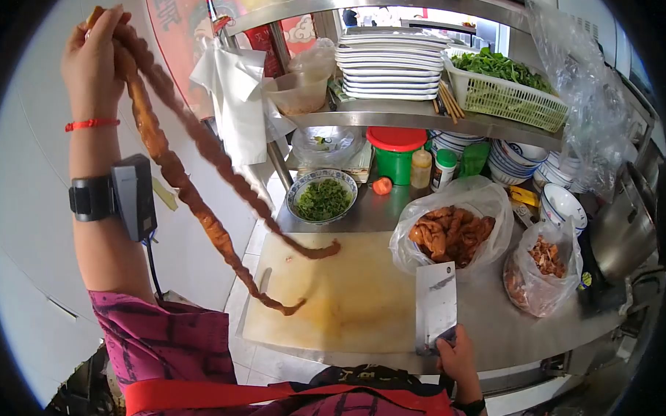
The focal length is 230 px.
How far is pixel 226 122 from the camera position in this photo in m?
0.42

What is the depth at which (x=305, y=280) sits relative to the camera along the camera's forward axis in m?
0.56

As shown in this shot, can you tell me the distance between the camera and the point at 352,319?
1.583ft

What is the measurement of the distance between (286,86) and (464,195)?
513 mm

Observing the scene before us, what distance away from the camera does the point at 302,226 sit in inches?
27.97

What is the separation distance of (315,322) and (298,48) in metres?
0.86

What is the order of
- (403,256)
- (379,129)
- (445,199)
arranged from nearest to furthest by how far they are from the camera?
(445,199)
(403,256)
(379,129)

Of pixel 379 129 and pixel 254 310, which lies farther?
pixel 379 129

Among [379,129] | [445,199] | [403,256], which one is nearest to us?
[445,199]

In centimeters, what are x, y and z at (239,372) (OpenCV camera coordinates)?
(-56.4, 99.0, 100.8)

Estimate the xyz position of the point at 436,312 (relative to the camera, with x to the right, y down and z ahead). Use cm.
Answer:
(20.1, 19.9, 36.9)

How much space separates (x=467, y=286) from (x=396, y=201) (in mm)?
405

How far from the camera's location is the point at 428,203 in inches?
18.56

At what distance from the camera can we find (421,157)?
56.1 cm

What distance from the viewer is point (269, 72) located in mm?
601

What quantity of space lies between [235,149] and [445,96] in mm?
534

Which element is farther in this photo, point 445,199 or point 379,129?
point 379,129

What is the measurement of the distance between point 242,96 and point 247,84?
2.9 centimetres

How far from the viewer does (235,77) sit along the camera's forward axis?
1.286ft

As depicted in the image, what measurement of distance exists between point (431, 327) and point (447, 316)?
0.04 metres

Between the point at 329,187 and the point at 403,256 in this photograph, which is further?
the point at 329,187

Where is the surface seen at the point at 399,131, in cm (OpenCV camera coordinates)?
(20.3, -23.5, 64.1)

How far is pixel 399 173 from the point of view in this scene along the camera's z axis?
2.343 ft
